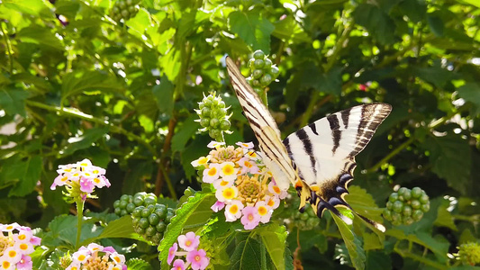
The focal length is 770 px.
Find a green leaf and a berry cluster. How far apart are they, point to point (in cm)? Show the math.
Green leaf: pixel (117, 231), depth ≈ 28.9 cm
Berry cluster: pixel (213, 116), depth ≈ 25.9 cm
Gap across the image ≈ 5.6 cm
Depth gap = 28.9 − 25.9 = 3.0 cm
Total distance = √(gap across the image² + depth gap²) = √(5.6² + 3.0²) = 6.4 cm
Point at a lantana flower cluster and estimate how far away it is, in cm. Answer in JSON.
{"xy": [240, 184], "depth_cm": 24.9}
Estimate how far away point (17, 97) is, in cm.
36.2
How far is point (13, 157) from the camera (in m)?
0.393
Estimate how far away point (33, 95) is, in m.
0.405
